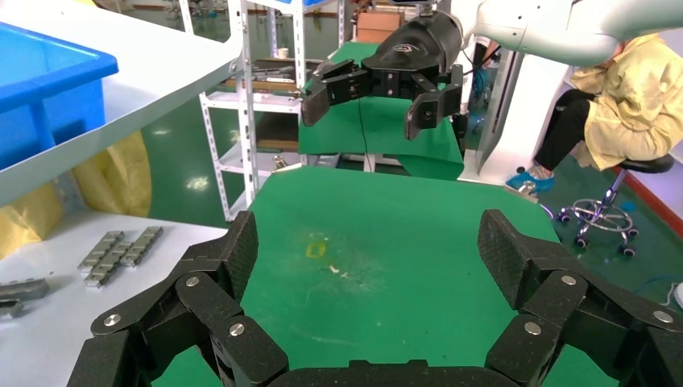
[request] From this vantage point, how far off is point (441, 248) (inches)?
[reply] roughly 24.4 in
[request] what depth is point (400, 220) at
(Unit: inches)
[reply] roughly 26.8 in
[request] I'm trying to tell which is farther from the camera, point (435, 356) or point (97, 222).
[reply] point (97, 222)
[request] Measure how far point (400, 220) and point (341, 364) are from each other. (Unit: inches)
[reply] roughly 12.6 in
